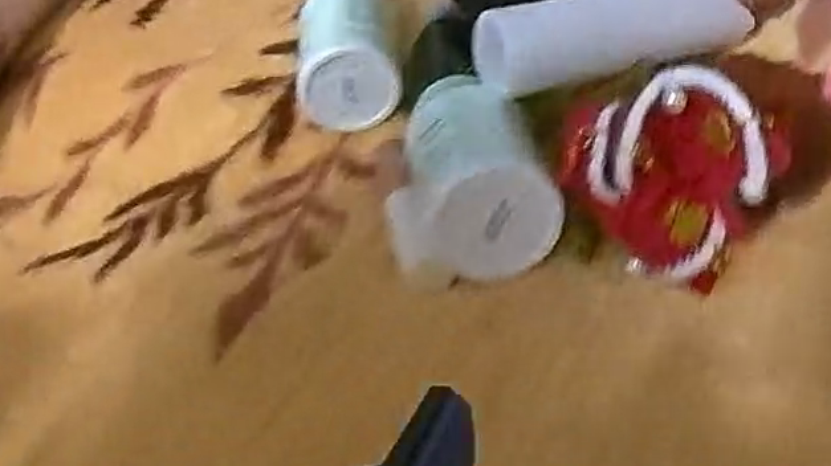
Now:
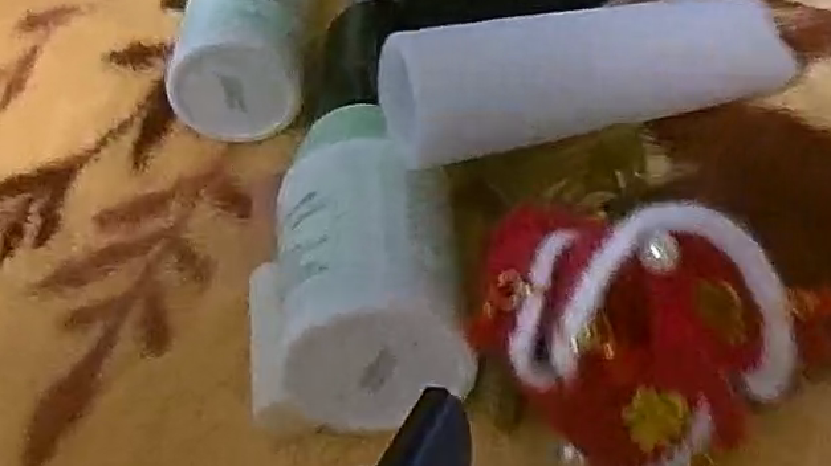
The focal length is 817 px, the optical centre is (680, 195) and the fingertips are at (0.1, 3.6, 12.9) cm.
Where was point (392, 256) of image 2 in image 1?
[502, 142]
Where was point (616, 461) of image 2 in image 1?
[662, 260]
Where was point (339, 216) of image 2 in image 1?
[460, 127]
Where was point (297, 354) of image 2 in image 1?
[441, 213]
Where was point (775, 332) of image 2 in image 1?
[754, 147]
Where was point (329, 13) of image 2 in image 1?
[411, 35]
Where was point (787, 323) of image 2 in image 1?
[761, 142]
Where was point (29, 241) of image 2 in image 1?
[183, 223]
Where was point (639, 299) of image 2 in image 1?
[664, 132]
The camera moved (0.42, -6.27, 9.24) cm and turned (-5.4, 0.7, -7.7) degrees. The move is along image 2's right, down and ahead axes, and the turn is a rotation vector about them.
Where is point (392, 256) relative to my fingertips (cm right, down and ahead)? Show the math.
Same point in image 1: (502, 142)
Lens distortion: small
Corrected for the turn = (502, 142) rotated by (5.4, -0.7, 7.7) degrees = (503, 39)
Shift in y = 39 - 256 = -217 px
Pixels from centre = 39 - 195 = -156 px
Depth = (focal length · move down - pixels from centre · move ahead) / shift = (817 · (-6.27) - (-156) · 9.24) / (-217) = (-5122.59 - (-1441.44)) / (-217) = -3681.15 / (-217) = 17.0 cm
Right of the camera ≈ -6.3 cm
Down from the camera ≈ 1.3 cm
Offset = (right, down, depth) - fingertips = (-6.3, 1.3, 17.0) - (0.1, 3.6, 12.9) = (-6.4, -2.3, 4.1) cm
If I closed now, would that point be between the fingertips? no
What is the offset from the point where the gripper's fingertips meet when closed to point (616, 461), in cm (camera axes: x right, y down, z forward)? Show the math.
Same point in image 1: (662, 260)
Lens distortion: small
Corrected for the turn = (662, 260) rotated by (5.4, -0.7, 7.7) degrees = (649, 179)
Shift in y = 179 - 461 = -282 px
Pixels from centre = 179 - 195 = -16 px
Depth = (focal length · move down - pixels from centre · move ahead) / shift = (817 · (-6.27) - (-16) · 9.24) / (-282) = (-5122.59 - (-147.84)) / (-282) = -4974.75 / (-282) = 17.6 cm
Right of the camera ≈ -1.4 cm
Down from the camera ≈ 6.0 cm
Offset = (right, down, depth) - fingertips = (-1.4, 6.0, 17.6) - (0.1, 3.6, 12.9) = (-1.5, 2.4, 4.7) cm
If I closed now, would that point be between the fingertips? no
